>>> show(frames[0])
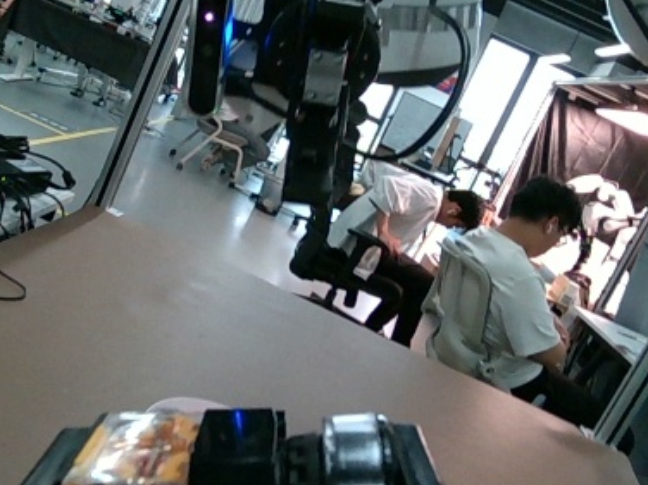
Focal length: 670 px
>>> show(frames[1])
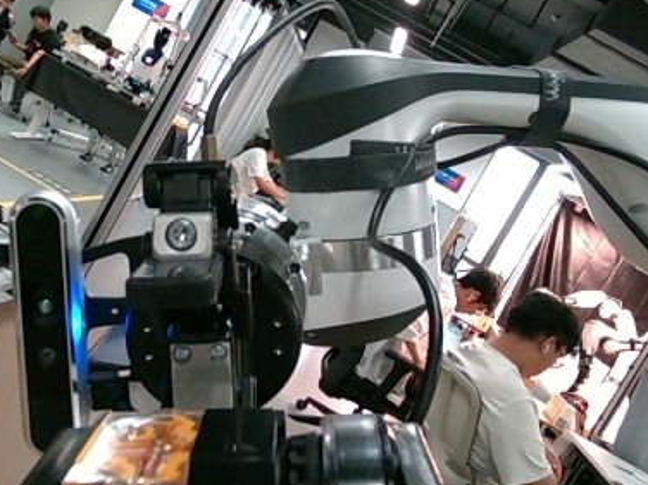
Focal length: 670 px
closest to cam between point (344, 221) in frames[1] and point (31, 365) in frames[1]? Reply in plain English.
Point (31, 365) in frames[1], I think.

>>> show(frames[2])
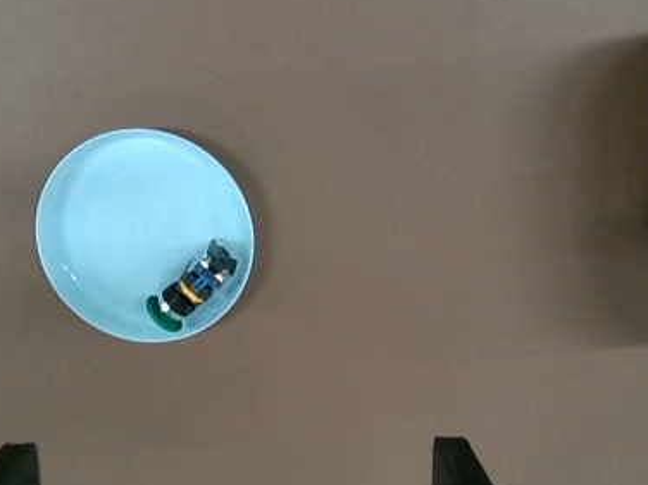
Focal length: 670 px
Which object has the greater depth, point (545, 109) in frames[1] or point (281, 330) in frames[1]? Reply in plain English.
The more distant is point (545, 109) in frames[1].

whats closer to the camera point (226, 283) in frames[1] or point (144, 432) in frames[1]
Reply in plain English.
point (144, 432) in frames[1]

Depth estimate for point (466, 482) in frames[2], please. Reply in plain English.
It's 0.13m away.

